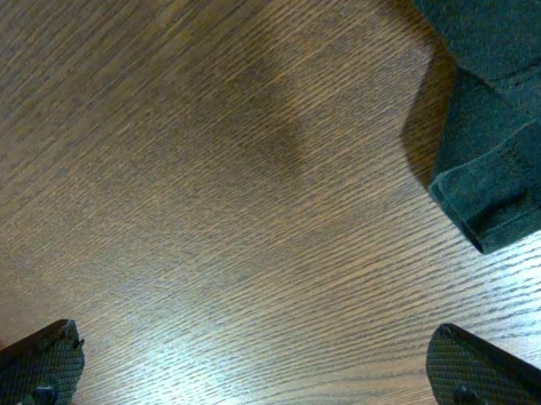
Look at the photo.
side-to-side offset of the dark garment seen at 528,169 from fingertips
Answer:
right: 9.2 cm
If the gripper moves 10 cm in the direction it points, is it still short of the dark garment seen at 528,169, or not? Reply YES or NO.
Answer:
NO
